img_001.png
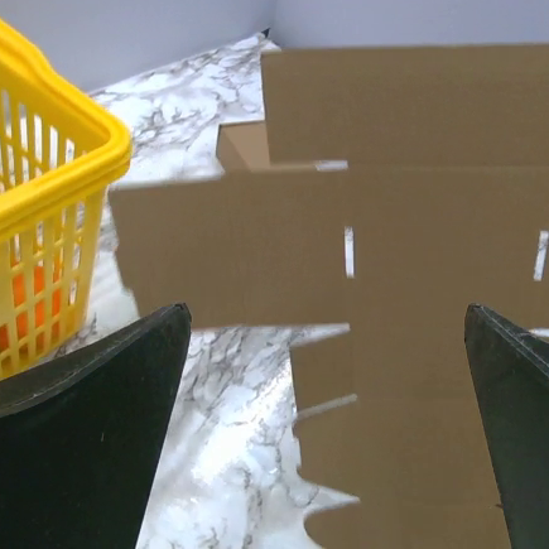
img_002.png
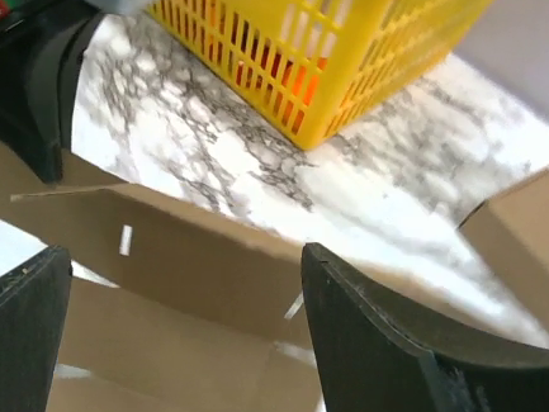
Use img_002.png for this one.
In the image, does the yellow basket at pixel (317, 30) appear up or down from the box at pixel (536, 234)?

up

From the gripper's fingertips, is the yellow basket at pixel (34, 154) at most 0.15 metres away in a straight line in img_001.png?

no

